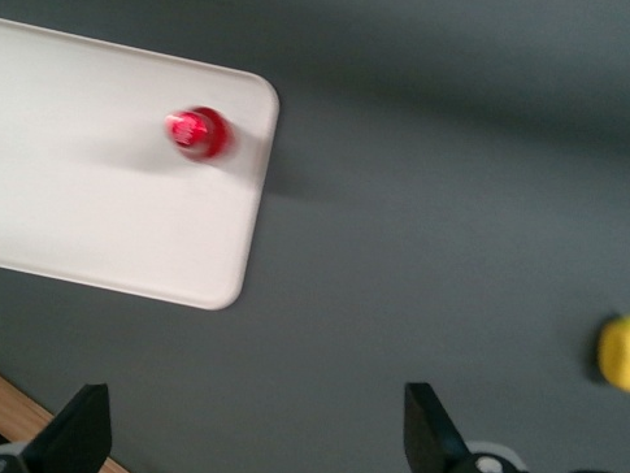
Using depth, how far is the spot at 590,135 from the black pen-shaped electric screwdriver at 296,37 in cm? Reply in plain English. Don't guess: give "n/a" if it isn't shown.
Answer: n/a
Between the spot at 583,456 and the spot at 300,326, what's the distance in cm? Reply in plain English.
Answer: They're about 39.1 cm apart.
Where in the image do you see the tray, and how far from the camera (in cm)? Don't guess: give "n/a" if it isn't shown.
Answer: 56,156, 53.8 cm
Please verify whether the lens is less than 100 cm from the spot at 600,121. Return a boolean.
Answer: True
